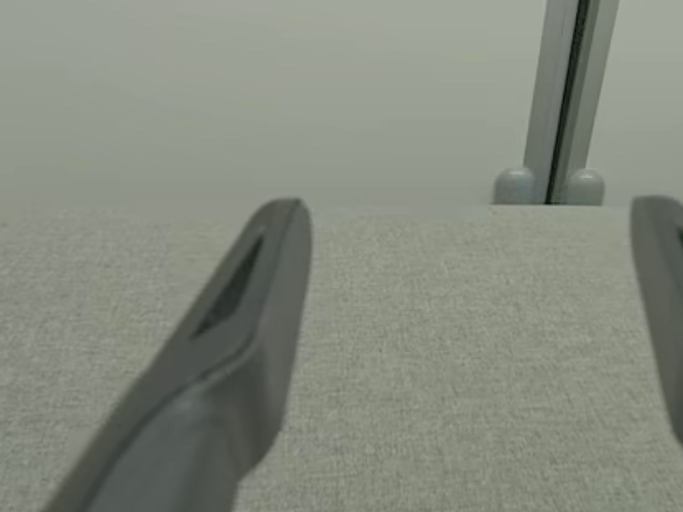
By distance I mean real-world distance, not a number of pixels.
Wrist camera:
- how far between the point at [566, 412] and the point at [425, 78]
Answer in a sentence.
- The point at [425, 78] lies at a distance from the point at [566, 412] of about 483 millimeters.
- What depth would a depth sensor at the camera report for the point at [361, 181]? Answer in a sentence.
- From the viewpoint of this photo, the point at [361, 181] is 780 millimeters away.
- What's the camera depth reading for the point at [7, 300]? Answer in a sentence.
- Measured from the camera, the point at [7, 300] is 366 millimeters away.
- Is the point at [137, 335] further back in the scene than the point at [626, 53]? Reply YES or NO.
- NO
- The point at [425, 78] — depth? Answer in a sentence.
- The estimated depth of the point at [425, 78] from the camera is 723 millimeters.
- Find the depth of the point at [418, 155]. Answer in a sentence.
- From the viewpoint of this photo, the point at [418, 155] is 765 millimeters away.
